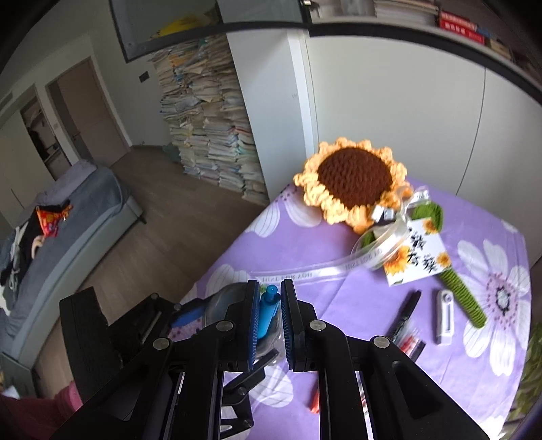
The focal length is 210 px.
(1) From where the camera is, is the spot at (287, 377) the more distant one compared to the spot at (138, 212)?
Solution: No.
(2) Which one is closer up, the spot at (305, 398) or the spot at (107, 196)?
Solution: spot at (305, 398)
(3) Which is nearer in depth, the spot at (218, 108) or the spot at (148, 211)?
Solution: spot at (218, 108)
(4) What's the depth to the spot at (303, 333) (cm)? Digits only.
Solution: 7.3
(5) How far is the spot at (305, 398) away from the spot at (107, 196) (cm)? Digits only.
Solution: 137.3
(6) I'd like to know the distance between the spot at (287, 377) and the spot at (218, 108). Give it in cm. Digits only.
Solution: 107.6
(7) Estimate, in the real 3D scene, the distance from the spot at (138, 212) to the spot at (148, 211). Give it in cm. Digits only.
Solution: 19.4
